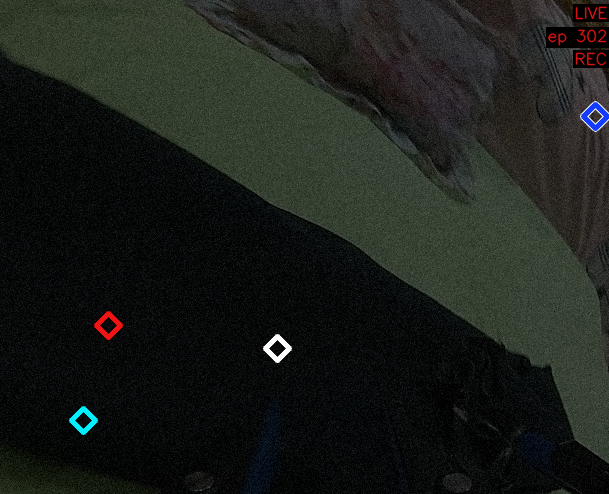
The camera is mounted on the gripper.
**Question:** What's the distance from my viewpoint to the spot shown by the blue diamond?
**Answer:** 24.4 inches or so.

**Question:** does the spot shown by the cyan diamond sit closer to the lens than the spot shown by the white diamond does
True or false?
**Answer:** True

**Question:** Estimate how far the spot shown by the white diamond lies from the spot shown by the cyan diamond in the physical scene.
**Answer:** Straight line: 3.4 inches.

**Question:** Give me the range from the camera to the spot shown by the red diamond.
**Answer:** I'd estimate 4.5 inches.

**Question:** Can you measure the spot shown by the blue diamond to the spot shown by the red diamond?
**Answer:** Close to 35.3 inches.

